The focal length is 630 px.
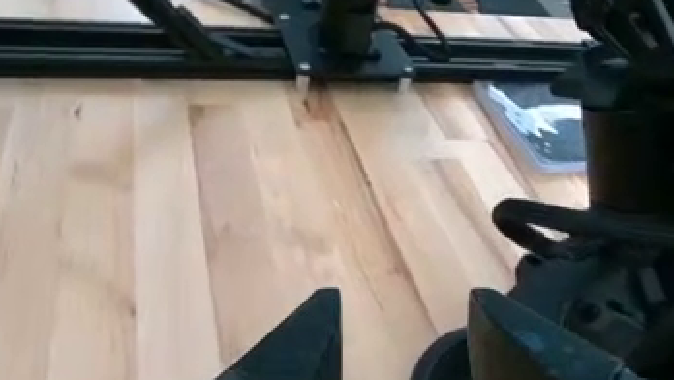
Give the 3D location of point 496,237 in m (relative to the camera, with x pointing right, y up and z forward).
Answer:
(0.124, -0.037, 0.484)

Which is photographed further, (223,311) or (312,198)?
(312,198)

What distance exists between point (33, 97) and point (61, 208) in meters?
0.14

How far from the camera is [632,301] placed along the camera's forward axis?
0.885 feet

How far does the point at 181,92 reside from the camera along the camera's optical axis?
572mm

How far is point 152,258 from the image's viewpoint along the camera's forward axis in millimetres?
412

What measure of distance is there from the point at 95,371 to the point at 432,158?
327 millimetres

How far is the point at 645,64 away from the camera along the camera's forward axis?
25.1 cm

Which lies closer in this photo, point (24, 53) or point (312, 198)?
point (312, 198)

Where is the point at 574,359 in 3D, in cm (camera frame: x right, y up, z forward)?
(3.0, -2.1, 7.7)

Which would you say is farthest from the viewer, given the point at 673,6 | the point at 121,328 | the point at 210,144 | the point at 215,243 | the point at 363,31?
the point at 363,31

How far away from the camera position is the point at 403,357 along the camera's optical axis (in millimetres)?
381

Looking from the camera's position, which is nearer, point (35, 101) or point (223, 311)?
point (223, 311)

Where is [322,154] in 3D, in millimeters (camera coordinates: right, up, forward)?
(-12, 30, 533)

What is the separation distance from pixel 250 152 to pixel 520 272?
0.28 metres

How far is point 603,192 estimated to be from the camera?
0.948 feet

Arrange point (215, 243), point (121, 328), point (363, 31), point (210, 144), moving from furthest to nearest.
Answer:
point (363, 31), point (210, 144), point (215, 243), point (121, 328)

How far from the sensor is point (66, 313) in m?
0.37

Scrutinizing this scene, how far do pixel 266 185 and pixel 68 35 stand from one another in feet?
0.84

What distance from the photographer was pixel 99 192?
0.45 meters

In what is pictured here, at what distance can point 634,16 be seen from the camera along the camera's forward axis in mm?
250

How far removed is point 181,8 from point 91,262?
0.26m

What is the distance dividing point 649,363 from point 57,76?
1.676 feet
